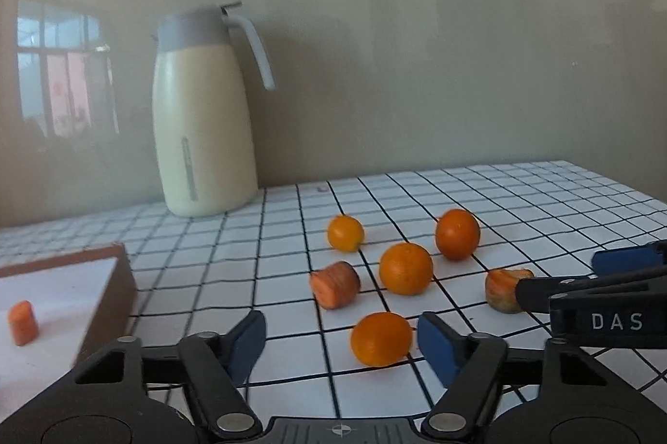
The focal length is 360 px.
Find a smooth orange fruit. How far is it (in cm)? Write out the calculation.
Location: (381, 339)
Endpoints: (381, 312), (381, 367)
Size in the image = 367 - 312 = 55 px
True size ≈ 3.1 cm
Distance = focal length · true size / size in the image = 360 · 3.1 / 55 = 20.3 cm
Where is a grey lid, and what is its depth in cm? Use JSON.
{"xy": [198, 27], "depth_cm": 36.5}
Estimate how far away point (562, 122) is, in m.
0.600
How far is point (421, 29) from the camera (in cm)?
50.5
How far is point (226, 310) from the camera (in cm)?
25.5
